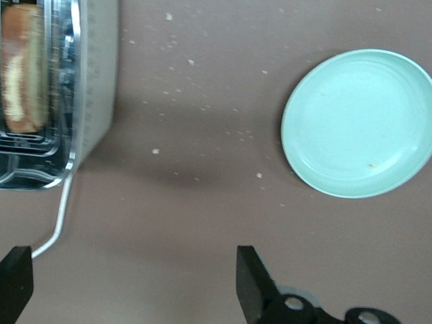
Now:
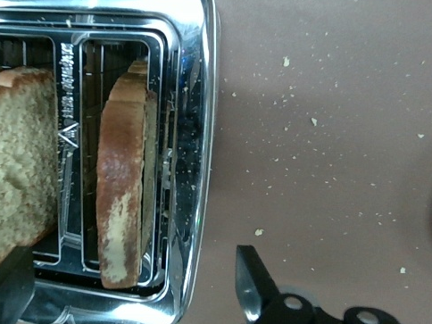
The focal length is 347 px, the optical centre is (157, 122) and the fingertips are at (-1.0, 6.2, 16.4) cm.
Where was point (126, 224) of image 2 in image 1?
[19, 76]
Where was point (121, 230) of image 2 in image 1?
[16, 79]
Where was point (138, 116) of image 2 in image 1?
[25, 14]
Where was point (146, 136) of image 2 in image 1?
[36, 34]
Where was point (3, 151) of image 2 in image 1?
out of view
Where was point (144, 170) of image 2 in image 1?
[34, 53]
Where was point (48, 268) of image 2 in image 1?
out of view
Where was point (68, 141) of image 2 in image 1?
out of view
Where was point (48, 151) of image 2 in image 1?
out of view
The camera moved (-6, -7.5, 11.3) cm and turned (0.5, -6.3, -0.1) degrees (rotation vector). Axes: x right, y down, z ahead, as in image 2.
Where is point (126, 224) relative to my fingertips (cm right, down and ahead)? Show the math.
Match in image 1: (19, 76)
Lens distortion: small
Without the rotation = (19, 76) rotated by (-0.5, 6.3, 0.1) degrees = (62, 80)
Disparity in y = 80 - 224 = -144 px
Pixels from centre = 80 - 122 = -42 px
Depth = (focal length * move down - pixels from centre * move ahead) / disparity = (347 * (-7.5) - (-42) * 11.3) / (-144) = (-2602.5 - (-474.6)) / (-144) = -2127.9 / (-144) = 14.8 cm
Right of the camera = (x - centre x) * depth / focal length = (126 - 157) * 14.8 / 347 = -1.3 cm
Down from the camera = (y - centre y) * depth / focal length = (224 - 122) * 14.8 / 347 = 4.4 cm
Offset = (right, down, depth) - fingertips = (-1.3, 4.4, 14.8) - (-1.0, 6.2, 16.4) = (-0.3, -1.8, -1.6) cm
Would the fingertips close on that exact spot? no
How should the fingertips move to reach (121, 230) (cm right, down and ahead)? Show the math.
Match in image 1: (16, 79)
Lens distortion: small
Without the rotation = (16, 79) rotated by (-0.5, 6.3, 0.1) degrees = (59, 83)
Disparity in y = 83 - 230 = -147 px
Pixels from centre = 83 - 122 = -39 px
Depth = (focal length * move down - pixels from centre * move ahead) / disparity = (347 * (-7.5) - (-39) * 11.3) / (-147) = (-2602.5 - (-440.7)) / (-147) = -2161.8 / (-147) = 14.7 cm
Right of the camera = (x - centre x) * depth / focal length = (121 - 157) * 14.7 / 347 = -1.5 cm
Down from the camera = (y - centre y) * depth / focal length = (230 - 122) * 14.7 / 347 = 4.6 cm
Offset = (right, down, depth) - fingertips = (-1.5, 4.6, 14.7) - (-1.0, 6.2, 16.4) = (-0.5, -1.6, -1.7) cm
Would the fingertips close on that exact spot? maybe
